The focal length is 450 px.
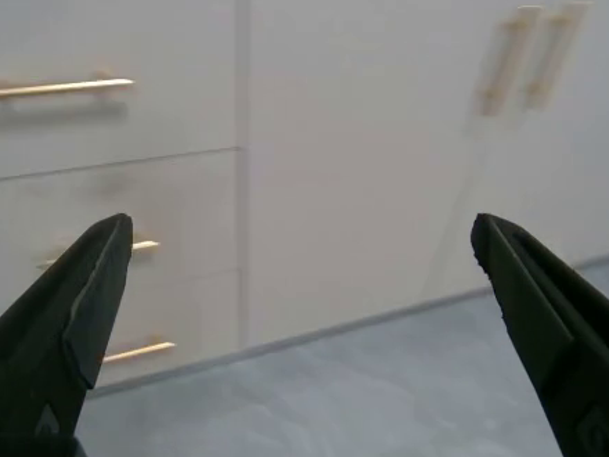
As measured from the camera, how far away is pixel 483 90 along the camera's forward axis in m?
0.666

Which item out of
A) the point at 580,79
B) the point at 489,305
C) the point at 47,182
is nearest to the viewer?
the point at 47,182

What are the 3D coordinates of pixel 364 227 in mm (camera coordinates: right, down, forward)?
(97, -1, 753)

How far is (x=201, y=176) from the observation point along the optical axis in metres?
0.563

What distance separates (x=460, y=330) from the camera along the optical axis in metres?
1.065

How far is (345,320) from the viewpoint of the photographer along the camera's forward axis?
2.962 feet

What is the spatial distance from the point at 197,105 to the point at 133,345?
1.360ft

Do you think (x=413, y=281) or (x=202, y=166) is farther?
(x=413, y=281)

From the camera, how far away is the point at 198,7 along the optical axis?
0.439m

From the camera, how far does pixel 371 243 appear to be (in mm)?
783

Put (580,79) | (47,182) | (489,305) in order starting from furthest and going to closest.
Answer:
(489,305) → (580,79) → (47,182)

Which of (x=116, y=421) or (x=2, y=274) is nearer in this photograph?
(x=2, y=274)

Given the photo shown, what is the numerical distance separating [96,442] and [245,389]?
0.930 feet

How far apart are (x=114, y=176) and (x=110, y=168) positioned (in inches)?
0.48

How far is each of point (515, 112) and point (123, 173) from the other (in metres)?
0.585

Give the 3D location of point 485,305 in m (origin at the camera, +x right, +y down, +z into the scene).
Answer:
(0.435, 0.186, 1.126)

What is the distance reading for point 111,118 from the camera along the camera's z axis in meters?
0.472

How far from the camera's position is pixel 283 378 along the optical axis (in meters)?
0.911

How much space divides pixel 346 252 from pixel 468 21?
1.244 feet

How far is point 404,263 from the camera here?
86.2 centimetres

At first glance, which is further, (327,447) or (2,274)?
(327,447)

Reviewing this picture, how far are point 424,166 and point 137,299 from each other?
0.479 metres

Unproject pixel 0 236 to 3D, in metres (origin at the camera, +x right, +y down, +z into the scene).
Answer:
(-0.355, 0.009, 0.504)
